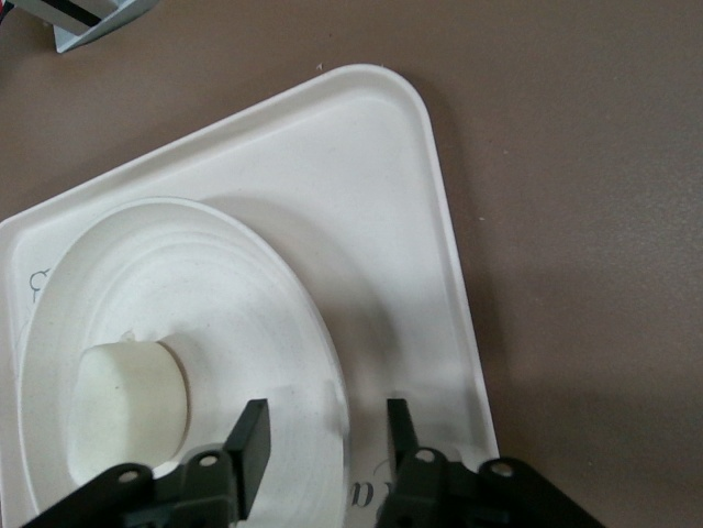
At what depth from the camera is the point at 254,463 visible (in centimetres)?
13.7

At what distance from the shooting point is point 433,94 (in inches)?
6.58

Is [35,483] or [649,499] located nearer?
[649,499]

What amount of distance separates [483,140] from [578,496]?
129 millimetres

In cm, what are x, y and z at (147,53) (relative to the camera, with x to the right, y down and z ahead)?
(-11.5, -11.9, 23.5)

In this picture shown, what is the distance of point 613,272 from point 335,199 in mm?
106

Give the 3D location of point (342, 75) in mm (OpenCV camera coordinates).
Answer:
(-5, -77, 171)

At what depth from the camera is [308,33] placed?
192mm

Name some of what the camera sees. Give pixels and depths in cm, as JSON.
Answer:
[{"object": "bun", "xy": [126, 402], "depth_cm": 18.5}, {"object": "plate", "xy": [221, 286], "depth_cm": 20.4}]

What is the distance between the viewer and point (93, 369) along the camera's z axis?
0.191m

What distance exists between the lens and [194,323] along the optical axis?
0.693 feet

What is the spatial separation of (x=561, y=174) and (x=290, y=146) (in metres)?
0.111

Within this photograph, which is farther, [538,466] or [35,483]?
[35,483]

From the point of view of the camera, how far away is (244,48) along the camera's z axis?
20.7cm

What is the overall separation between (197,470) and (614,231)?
0.481ft

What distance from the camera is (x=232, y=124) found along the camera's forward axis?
0.194 meters

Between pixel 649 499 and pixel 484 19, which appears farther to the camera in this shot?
pixel 484 19

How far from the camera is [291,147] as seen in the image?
189mm
